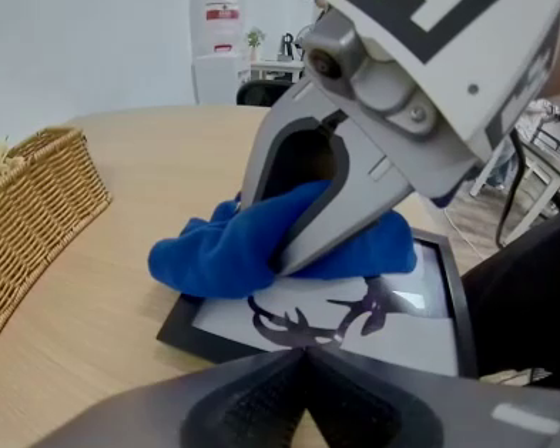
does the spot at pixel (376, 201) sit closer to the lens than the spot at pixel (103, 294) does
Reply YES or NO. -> YES
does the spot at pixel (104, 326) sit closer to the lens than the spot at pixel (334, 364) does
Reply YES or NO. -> NO
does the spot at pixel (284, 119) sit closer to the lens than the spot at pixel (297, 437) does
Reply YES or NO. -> NO
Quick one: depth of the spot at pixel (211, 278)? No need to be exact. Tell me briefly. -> Depth: 12 centimetres.
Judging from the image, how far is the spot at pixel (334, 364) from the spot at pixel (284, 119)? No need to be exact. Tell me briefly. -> Looks like 14 centimetres.
